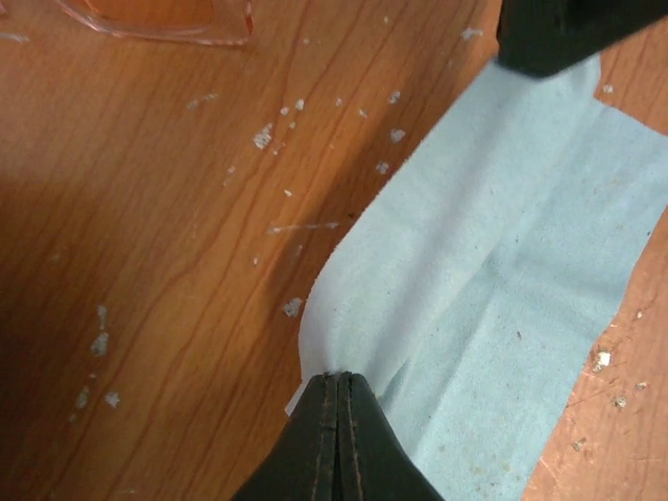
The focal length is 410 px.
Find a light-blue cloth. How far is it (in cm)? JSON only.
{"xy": [470, 292], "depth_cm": 12.1}
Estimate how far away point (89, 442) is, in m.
0.118
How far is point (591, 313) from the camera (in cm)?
11.8
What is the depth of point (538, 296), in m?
0.120
